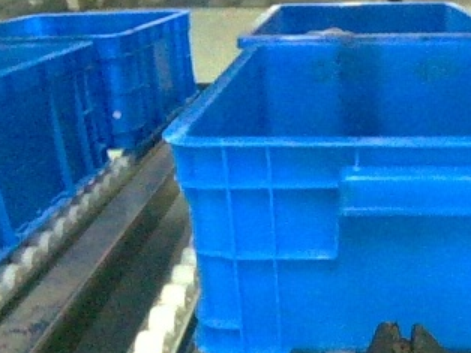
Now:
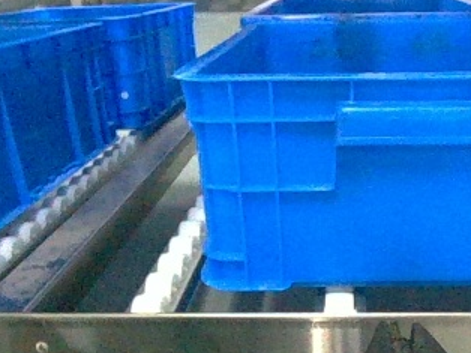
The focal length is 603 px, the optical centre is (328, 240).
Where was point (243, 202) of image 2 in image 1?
[239, 270]
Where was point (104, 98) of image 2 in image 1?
[94, 119]
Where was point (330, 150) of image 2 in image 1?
[333, 219]
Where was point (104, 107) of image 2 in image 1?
[94, 128]
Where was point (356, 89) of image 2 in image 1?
[361, 154]
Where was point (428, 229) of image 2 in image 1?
[437, 297]
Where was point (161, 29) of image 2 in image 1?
[155, 42]
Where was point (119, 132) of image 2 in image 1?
[111, 153]
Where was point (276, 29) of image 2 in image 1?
[275, 52]
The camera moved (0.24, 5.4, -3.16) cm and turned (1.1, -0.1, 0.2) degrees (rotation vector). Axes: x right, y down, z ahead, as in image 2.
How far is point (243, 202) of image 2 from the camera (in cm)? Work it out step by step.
In image 1: (239, 270)
Lens distortion: small
Without the rotation = (239, 270) rotated by (-1.1, 0.1, -0.2) degrees = (240, 282)
Shift in y = 282 - 202 = 80 px
Pixels from centre = 282 - 240 = 42 px
Depth = (focal length * move down - pixels from centre * move ahead) / shift = (603 * 5.4 - 42 * (-3.16)) / 80 = (3256.2 - (-132.72)) / 80 = 3388.92 / 80 = 42.4 cm
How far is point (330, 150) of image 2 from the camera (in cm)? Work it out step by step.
In image 1: (333, 219)
Lens distortion: small
Without the rotation = (333, 219) rotated by (-1.1, 0.1, -0.2) degrees = (334, 231)
Shift in y = 231 - 150 = 81 px
Pixels from centre = 231 - 240 = -9 px
Depth = (focal length * move down - pixels from centre * move ahead) / shift = (603 * 5.4 - (-9) * (-3.16)) / 81 = (3256.2 - 28.44) / 81 = 3227.76 / 81 = 39.8 cm
